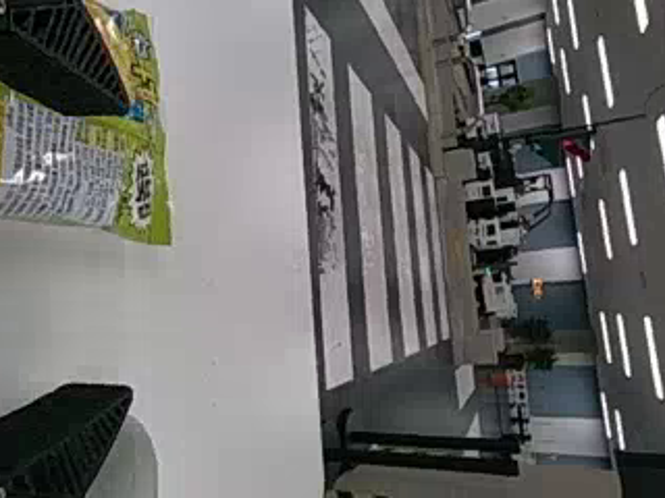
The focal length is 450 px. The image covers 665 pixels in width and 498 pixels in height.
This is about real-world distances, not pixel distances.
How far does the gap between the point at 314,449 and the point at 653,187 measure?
23.557 ft

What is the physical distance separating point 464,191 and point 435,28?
2.806m

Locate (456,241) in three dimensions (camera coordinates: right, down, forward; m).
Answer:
(1.911, -0.113, 7.200)

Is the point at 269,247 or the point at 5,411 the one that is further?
the point at 269,247

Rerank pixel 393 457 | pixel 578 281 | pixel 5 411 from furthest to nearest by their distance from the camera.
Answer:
pixel 578 281
pixel 393 457
pixel 5 411

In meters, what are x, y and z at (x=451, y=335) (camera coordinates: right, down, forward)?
(1.630, 1.191, 6.354)

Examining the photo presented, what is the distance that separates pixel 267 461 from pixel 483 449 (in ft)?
7.223

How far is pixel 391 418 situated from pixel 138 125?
3483mm

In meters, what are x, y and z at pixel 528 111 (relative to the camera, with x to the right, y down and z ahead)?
(5.636, -3.996, 13.395)

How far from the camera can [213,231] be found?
41.2 cm

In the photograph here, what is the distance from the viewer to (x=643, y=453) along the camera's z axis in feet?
4.019

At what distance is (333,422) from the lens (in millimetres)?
2334

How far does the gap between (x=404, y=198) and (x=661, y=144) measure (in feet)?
11.236

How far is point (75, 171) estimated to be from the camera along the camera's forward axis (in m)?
0.224

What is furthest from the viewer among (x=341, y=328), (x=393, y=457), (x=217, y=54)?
(x=341, y=328)

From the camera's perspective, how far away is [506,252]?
9984 millimetres

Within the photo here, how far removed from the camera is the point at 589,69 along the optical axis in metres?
9.003

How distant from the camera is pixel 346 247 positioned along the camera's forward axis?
2.912 m

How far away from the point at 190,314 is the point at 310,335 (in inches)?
9.11

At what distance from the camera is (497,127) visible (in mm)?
9152

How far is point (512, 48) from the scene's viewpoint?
1294.9cm

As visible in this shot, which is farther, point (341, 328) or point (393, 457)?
point (341, 328)

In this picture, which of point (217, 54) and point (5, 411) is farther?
point (217, 54)
